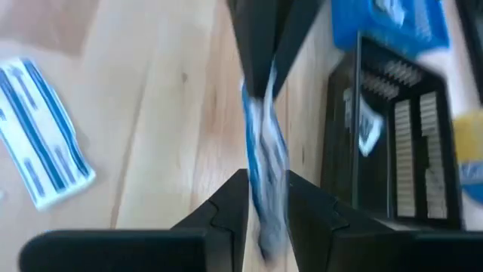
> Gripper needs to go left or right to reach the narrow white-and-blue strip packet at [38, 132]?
It's left for the narrow white-and-blue strip packet at [38, 132].
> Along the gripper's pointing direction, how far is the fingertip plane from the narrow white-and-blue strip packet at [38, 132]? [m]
Still 0.041m.
